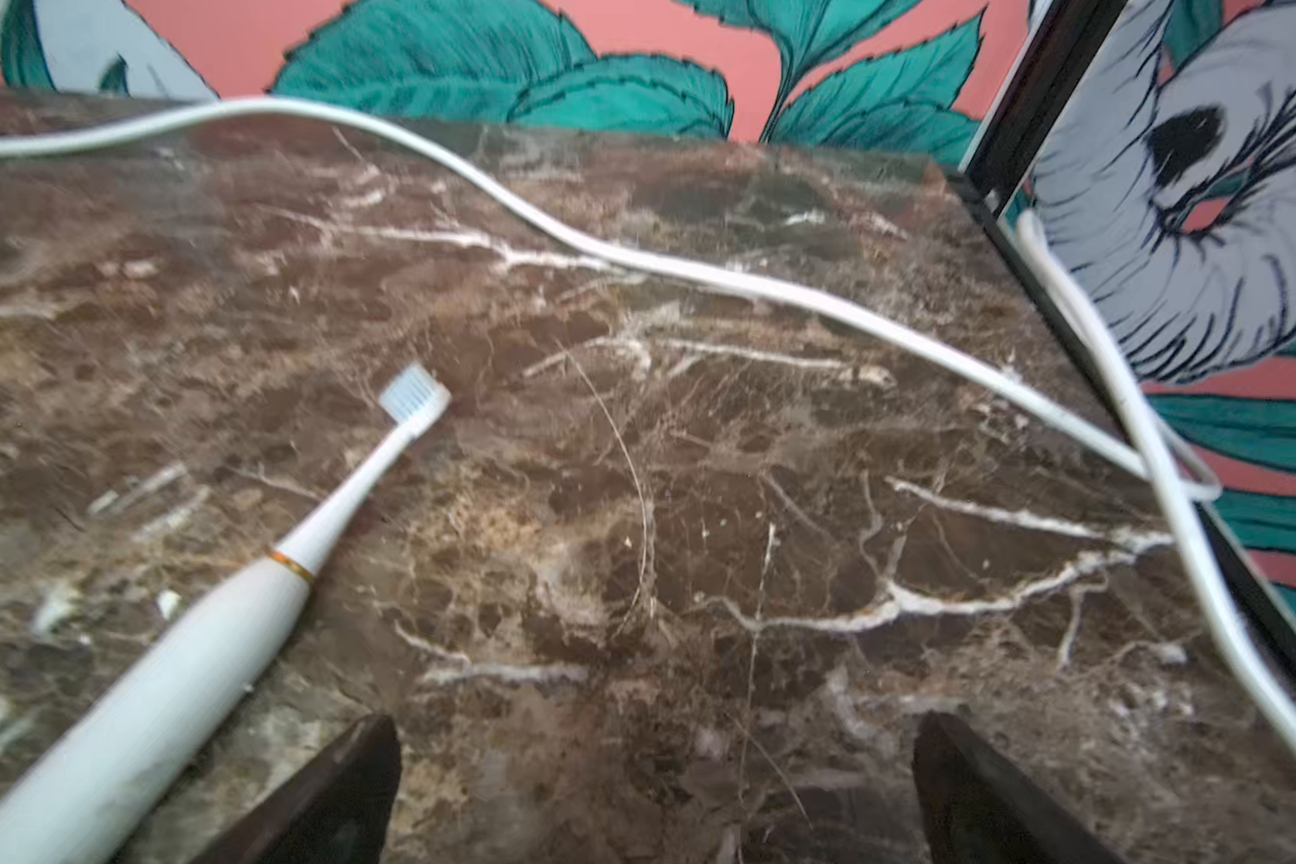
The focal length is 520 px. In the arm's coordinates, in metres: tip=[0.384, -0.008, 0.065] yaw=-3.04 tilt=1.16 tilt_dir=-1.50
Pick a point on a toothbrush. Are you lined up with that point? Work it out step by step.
Toothbrush: at (43, 841)
Spot straight below the gripper: (640, 792)
Error right in the image: about -0.134 m
Error up in the image: about -0.012 m
Image right, in the arm's axes = (cos(yaw), sin(yaw)) = (cos(-3.04), sin(-3.04)) = (-0.995, -0.101)
Image up, in the arm's axes = (-sin(yaw), cos(yaw)) = (0.101, -0.995)
Move = error right * image right + error up * image up = -0.134 * (-0.995, -0.101) + (-0.012) * (0.101, -0.995) = (0.132, 0.025) m
Goal = tip + move = (0.384, -0.008) + (0.132, 0.025) = (0.516, 0.017) m
Distance to move = sqrt(0.132^2 + 0.025^2) = 0.134 m
Lined up (within 0.02 m)? 0.134 >= 0.02, so no
